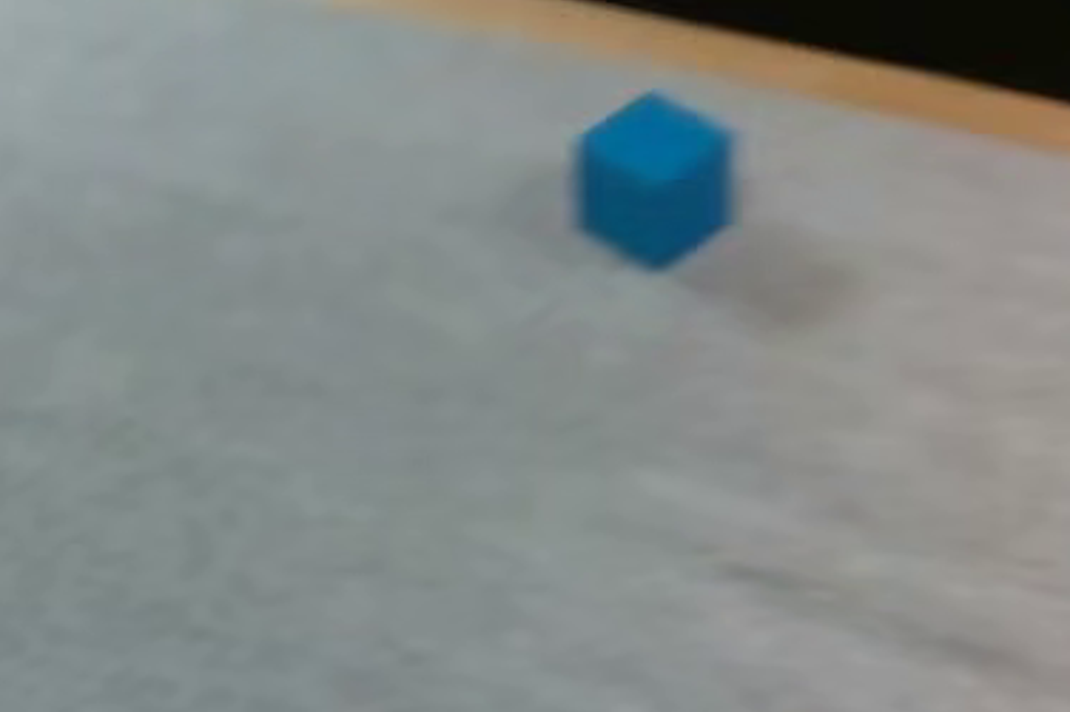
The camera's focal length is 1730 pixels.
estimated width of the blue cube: 62 millimeters
